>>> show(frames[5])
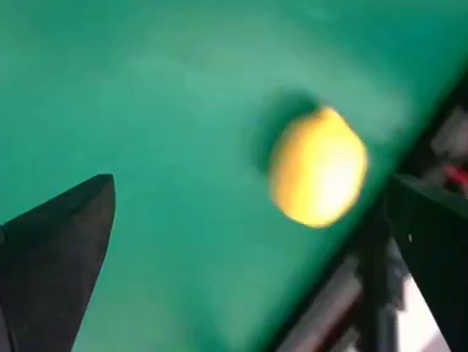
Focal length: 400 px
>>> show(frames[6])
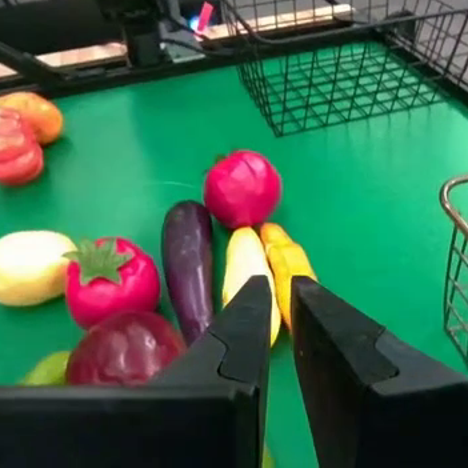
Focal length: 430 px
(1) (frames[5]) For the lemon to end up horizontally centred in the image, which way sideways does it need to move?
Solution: left
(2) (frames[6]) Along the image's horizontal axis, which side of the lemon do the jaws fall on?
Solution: right
